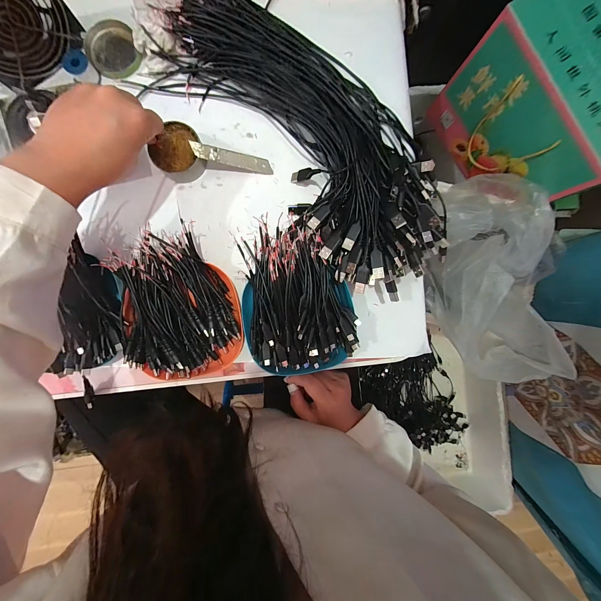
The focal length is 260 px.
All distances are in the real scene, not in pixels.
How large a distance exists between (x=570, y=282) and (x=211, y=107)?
0.75 m

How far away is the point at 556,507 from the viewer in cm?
59.9

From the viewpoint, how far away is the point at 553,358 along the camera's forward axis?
1.216ft

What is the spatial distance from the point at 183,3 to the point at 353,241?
366 mm

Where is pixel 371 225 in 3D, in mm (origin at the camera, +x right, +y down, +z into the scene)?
(84, -88, 308)

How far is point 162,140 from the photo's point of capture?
32.8 cm

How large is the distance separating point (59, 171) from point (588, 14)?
0.77 metres

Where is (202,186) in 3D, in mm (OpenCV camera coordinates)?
(-132, -154, 353)

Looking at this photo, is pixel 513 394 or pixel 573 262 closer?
pixel 573 262

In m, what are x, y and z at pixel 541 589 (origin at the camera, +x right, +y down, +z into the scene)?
(0.176, 0.212, 0.192)

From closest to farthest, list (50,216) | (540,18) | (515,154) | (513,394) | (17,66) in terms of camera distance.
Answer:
(50,216) < (17,66) < (540,18) < (515,154) < (513,394)

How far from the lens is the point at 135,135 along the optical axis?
23.9 cm

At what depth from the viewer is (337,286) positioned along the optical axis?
327 millimetres

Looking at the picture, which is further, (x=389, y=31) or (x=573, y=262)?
(x=573, y=262)

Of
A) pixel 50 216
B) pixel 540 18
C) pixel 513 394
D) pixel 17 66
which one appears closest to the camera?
pixel 50 216

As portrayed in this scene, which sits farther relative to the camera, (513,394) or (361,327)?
(513,394)

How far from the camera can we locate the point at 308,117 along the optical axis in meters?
0.33

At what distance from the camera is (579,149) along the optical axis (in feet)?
1.39

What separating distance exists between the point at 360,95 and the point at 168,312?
0.37 meters

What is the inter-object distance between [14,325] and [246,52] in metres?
0.39

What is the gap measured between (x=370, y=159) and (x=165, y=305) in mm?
303

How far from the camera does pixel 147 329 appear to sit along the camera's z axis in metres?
0.30

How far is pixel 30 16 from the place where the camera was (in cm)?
29.0
